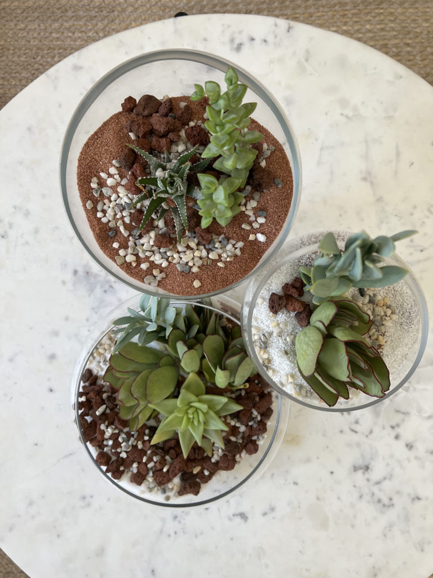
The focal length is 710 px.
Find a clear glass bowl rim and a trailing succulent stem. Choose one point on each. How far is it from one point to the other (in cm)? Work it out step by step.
Clear glass bowl rim: pixel (218, 66), depth ≈ 50.0 cm
Trailing succulent stem: pixel (226, 147), depth ≈ 44.1 cm
Offset in the image plane ≈ 6.9 cm
Depth offset = 50.0 - 44.1 = 5.9 cm
Straight-line distance = sqrt(offset in the image plane^2 + depth offset^2) = sqrt(6.9^2 + 5.9^2) = 9.1 cm
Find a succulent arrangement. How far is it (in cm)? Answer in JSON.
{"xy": [343, 317], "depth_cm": 47.6}
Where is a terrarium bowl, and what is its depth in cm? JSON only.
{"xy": [160, 84], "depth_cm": 51.9}
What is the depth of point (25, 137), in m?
0.586
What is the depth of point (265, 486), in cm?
59.6
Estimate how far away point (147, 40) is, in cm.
57.6
